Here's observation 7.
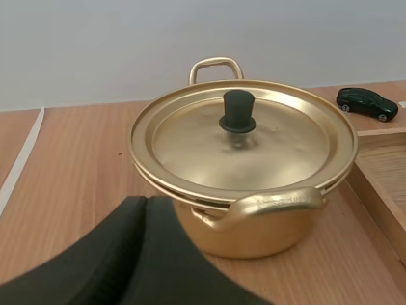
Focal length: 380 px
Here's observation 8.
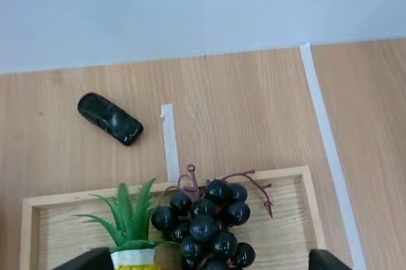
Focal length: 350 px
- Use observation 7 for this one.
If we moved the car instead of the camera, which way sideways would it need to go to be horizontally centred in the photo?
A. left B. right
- A
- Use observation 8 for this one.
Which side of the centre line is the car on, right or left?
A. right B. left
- B
